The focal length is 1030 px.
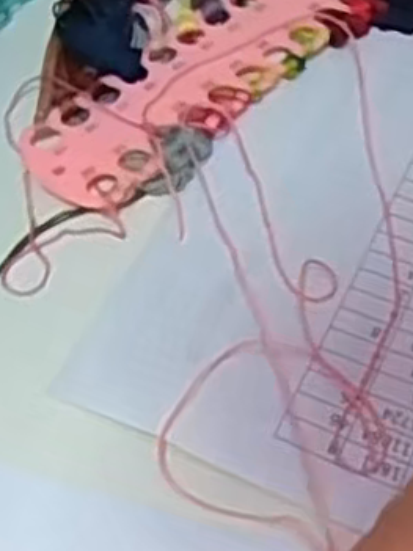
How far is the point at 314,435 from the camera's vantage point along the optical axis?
0.34 m

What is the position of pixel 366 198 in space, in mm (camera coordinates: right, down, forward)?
(60, -29, 387)

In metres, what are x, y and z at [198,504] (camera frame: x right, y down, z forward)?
(-0.002, 0.070, 0.330)

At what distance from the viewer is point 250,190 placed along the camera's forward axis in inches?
15.40

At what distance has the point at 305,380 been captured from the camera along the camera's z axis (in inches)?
13.73

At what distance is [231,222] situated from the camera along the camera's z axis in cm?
38.5

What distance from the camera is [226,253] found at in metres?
0.38

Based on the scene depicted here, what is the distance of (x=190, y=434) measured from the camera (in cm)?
34.0

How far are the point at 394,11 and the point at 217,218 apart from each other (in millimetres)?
131

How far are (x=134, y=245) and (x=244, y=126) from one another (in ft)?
0.22

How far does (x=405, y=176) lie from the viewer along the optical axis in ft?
1.29

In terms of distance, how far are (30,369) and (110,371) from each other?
0.03 metres

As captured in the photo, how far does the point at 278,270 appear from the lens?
1.220 feet

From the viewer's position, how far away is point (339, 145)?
0.40 m

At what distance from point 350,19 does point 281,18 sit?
1.17 inches

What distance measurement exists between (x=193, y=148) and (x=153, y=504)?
0.449 feet

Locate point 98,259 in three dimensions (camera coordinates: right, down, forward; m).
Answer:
(-0.040, -0.006, 0.387)
